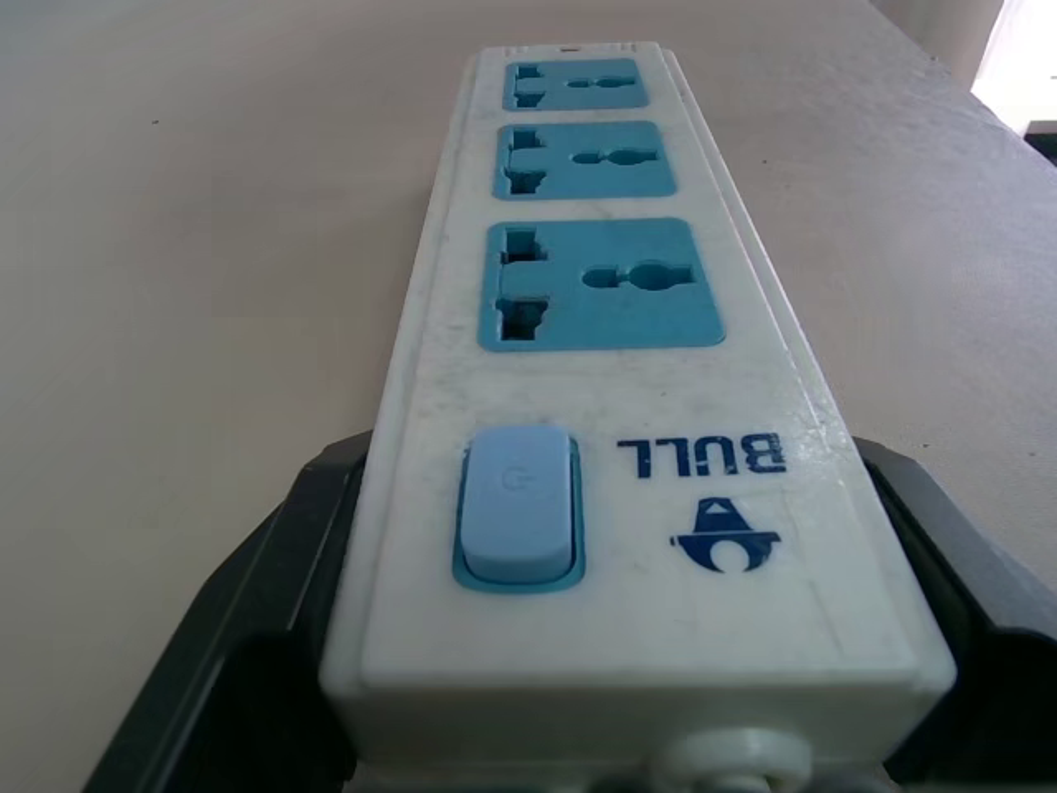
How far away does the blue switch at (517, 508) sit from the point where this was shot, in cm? 6.5 cm
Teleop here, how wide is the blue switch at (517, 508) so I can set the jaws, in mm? 13 mm
